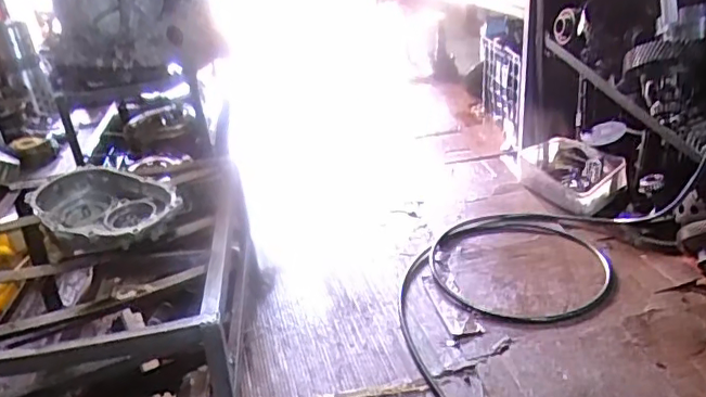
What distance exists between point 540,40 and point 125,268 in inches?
47.62

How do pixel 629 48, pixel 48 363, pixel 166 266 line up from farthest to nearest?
pixel 166 266
pixel 629 48
pixel 48 363

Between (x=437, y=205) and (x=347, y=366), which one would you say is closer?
(x=347, y=366)

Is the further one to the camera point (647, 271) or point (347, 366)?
point (647, 271)

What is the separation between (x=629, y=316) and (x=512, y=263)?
0.886ft

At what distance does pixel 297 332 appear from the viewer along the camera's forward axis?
1308mm

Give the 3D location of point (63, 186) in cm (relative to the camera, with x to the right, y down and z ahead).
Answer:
(-60.1, -2.6, 129.4)

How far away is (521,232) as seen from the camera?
1.478 meters

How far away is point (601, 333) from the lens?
1.199 m

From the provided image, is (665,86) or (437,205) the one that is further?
(437,205)

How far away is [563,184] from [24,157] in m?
1.941

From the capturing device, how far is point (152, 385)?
4.370 ft

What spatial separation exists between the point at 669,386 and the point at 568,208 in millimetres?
526

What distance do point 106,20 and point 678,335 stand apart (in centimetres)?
191.7

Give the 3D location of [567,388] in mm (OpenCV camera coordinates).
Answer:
(383, 339, 1100)

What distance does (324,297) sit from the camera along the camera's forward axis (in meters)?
1.378

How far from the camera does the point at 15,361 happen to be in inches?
34.86

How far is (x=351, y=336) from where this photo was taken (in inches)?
49.94

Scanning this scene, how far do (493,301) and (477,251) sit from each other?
16.4cm

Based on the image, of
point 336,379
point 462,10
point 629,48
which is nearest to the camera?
point 336,379

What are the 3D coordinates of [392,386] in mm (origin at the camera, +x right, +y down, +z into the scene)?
(72, 346, 1139)

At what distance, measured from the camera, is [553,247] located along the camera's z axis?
142.7cm

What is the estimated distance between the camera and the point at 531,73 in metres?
1.694
